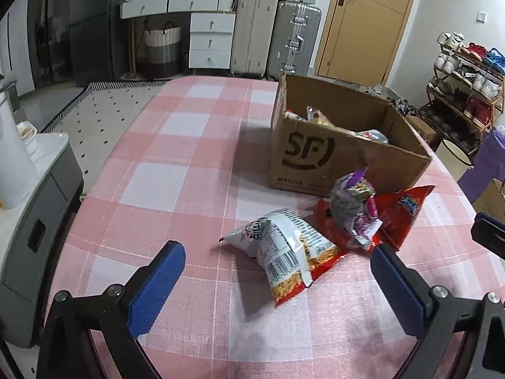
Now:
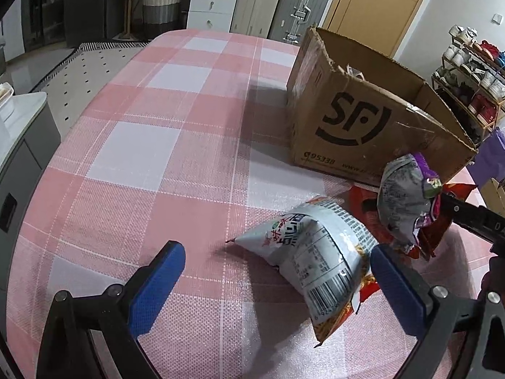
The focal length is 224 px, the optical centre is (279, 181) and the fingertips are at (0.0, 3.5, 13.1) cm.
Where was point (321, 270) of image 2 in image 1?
[273, 251]
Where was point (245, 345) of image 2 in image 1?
[232, 312]
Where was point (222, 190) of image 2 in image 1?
[219, 208]
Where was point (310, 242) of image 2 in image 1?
[266, 232]
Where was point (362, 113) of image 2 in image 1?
[312, 144]
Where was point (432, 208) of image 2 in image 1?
[366, 209]
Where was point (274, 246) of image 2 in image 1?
[248, 240]
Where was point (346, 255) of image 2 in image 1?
[291, 242]
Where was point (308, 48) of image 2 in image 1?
[278, 95]
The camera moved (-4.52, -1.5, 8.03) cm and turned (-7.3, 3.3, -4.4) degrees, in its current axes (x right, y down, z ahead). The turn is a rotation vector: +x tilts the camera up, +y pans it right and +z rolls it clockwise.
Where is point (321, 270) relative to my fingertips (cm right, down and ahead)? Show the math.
Same point in image 1: (273, 251)
Lens distortion: small
Without the rotation = (273, 251) rotated by (7.3, -3.3, 4.4) degrees = (256, 220)
Disparity in x = 256 − 321 = -65 px
Pixels from centre = 256 − 279 = -23 px
Depth = (focal length × move right − pixels from centre × move ahead) / disparity = (224 × (-4.52) − (-23) × 8.03) / (-65) = (-1012.48 − (-184.69)) / (-65) = -827.79 / (-65) = 12.7 cm
Right of the camera ≈ 2.6 cm
Down from the camera ≈ 5.4 cm
Offset = (right, down, depth) − fingertips = (2.6, 5.4, 12.7) − (0.0, 3.5, 13.1) = (2.6, 1.9, -0.4) cm
Between the fingers? maybe
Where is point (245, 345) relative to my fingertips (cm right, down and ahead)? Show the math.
Same point in image 1: (232, 312)
Lens distortion: too large to triangulate
Estimated depth ≈ 12.6 cm
Right of the camera ≈ -2.4 cm
Down from the camera ≈ 11.6 cm
Offset = (right, down, depth) − fingertips = (-2.4, 11.6, 12.6) − (0.0, 3.5, 13.1) = (-2.4, 8.1, -0.5) cm
Between the fingers? no
